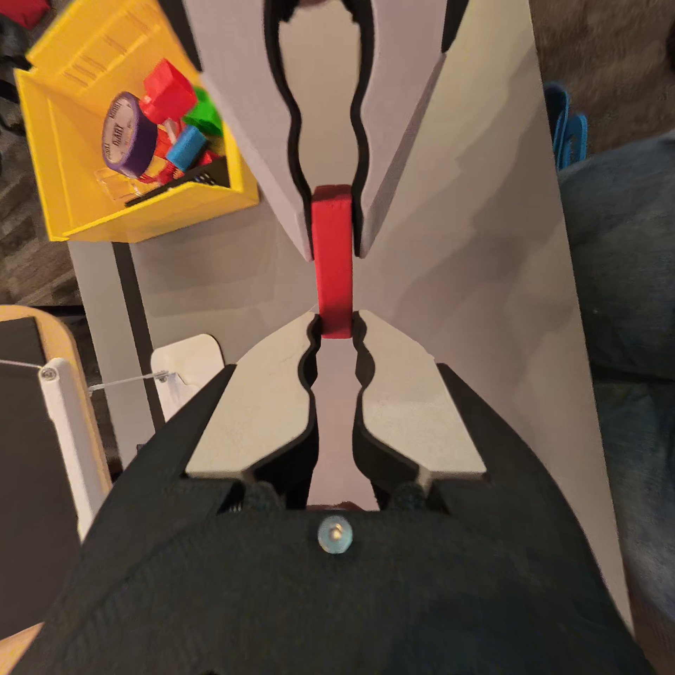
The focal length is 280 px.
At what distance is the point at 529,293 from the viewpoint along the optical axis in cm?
24.5

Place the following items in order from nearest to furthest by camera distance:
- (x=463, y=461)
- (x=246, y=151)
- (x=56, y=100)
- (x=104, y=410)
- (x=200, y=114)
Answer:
(x=463, y=461) → (x=246, y=151) → (x=200, y=114) → (x=56, y=100) → (x=104, y=410)

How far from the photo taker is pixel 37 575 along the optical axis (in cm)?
26.5

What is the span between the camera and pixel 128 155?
14.03 inches

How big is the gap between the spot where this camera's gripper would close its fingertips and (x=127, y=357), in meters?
0.536

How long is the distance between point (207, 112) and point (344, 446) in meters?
0.418

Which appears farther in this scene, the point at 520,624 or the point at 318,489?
the point at 318,489

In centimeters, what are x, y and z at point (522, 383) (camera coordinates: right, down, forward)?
(16.8, 4.2, 25.7)

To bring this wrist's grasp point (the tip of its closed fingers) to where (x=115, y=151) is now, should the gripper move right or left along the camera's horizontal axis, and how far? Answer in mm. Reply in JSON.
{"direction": "left", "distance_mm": 308}

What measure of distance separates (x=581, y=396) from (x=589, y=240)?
145 mm

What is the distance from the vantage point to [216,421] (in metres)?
0.074

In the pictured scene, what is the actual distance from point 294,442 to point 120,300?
578 mm

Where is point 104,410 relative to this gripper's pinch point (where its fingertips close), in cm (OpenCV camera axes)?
(-155.6, 50.0, 174.8)

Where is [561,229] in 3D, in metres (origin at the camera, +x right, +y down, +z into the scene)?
(0.182, -0.088, 0.230)

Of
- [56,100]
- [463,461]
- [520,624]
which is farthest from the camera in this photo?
[56,100]

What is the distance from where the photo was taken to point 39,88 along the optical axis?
37.0 cm

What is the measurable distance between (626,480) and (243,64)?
0.399 meters

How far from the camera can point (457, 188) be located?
258mm

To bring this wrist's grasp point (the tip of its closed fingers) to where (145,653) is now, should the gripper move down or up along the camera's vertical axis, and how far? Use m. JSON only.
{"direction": "down", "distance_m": 0.052}

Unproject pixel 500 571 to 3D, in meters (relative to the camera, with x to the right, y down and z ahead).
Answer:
(0.026, 0.037, 0.045)

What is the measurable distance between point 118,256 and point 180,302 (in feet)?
0.549

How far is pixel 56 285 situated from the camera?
195.5 centimetres

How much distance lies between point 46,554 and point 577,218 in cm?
59.5

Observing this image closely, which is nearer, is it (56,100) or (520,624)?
(520,624)

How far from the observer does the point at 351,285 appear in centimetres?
11.7

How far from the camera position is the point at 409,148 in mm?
94

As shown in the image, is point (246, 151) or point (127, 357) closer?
point (246, 151)
